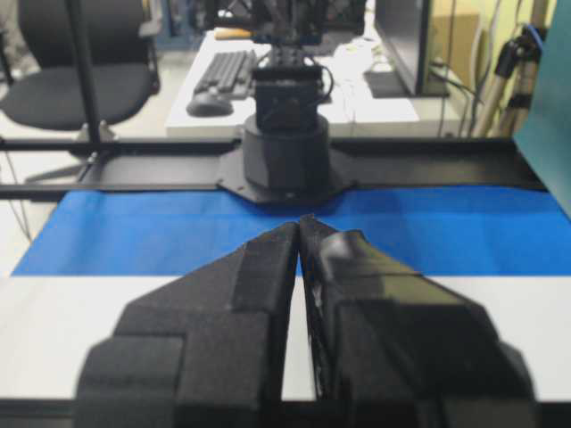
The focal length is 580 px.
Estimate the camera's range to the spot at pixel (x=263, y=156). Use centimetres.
Approximately 74.9 centimetres
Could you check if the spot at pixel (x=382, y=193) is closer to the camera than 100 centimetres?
Yep
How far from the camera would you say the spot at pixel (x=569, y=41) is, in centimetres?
Approximately 67.8 centimetres
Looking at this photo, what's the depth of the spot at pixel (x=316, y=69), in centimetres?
Approximately 68.0 centimetres
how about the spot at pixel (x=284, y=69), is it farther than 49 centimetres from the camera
Yep
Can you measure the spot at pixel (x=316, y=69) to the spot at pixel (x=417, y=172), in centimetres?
Approximately 22.6 centimetres
